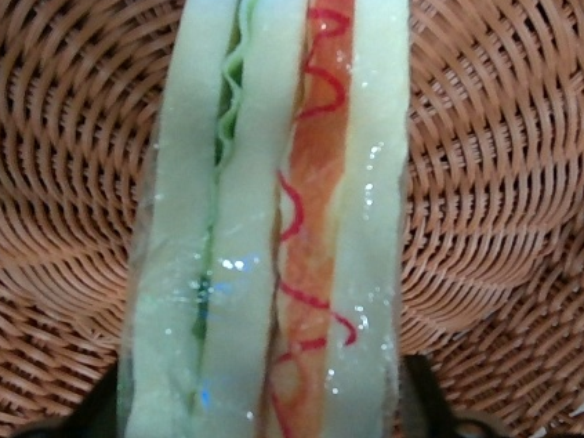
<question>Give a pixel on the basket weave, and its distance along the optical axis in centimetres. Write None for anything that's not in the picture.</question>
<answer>x=557, y=140, 15.9 centimeters</answer>
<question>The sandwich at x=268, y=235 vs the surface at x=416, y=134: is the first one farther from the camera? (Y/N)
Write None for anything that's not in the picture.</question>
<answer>N</answer>
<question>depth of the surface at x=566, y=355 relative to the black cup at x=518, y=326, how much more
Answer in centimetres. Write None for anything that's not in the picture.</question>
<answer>None</answer>
